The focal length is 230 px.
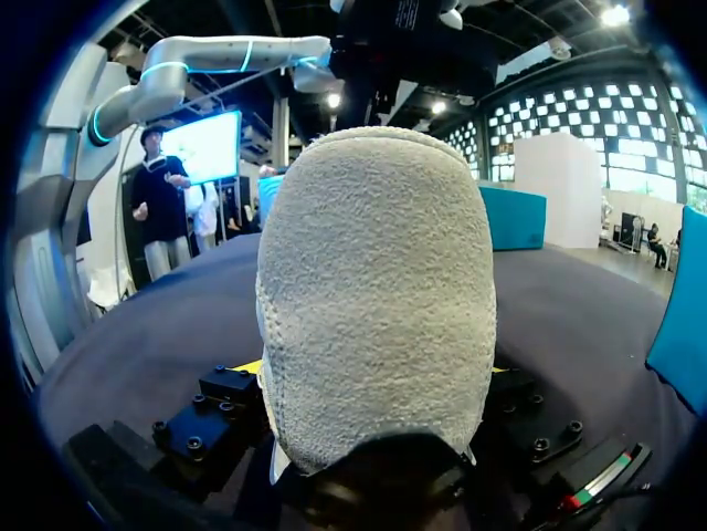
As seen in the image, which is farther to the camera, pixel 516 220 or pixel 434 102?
pixel 434 102

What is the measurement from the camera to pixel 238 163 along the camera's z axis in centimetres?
165.3

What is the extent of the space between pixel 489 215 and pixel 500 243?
0.246 ft

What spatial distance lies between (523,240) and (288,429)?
0.592 meters

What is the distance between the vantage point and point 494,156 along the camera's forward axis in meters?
5.038

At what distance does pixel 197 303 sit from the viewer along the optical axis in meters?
0.245

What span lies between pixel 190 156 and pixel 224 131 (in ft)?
1.354

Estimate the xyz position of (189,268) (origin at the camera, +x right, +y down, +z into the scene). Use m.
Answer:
(-0.410, -0.008, 0.417)

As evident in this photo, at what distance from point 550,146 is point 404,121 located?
4443mm

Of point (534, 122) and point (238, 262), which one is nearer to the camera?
point (238, 262)

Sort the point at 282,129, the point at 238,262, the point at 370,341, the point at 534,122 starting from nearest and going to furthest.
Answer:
1. the point at 370,341
2. the point at 238,262
3. the point at 534,122
4. the point at 282,129

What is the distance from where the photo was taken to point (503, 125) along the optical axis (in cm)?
439.1

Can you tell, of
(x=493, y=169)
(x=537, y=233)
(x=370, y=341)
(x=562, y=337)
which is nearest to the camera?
(x=370, y=341)

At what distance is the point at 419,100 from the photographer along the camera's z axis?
501.9 cm

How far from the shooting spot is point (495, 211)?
1.432 feet

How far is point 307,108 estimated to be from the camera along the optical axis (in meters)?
5.290

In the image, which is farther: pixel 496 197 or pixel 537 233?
pixel 537 233

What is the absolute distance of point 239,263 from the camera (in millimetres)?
425

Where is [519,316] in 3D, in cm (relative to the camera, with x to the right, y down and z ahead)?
(15.4, 4.6, 19.8)

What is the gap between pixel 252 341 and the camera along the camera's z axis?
0.584 ft

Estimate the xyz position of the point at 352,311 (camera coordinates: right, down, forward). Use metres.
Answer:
(-0.003, 0.008, 0.048)

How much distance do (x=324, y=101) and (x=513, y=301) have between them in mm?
6924

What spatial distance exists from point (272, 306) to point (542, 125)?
6024 millimetres
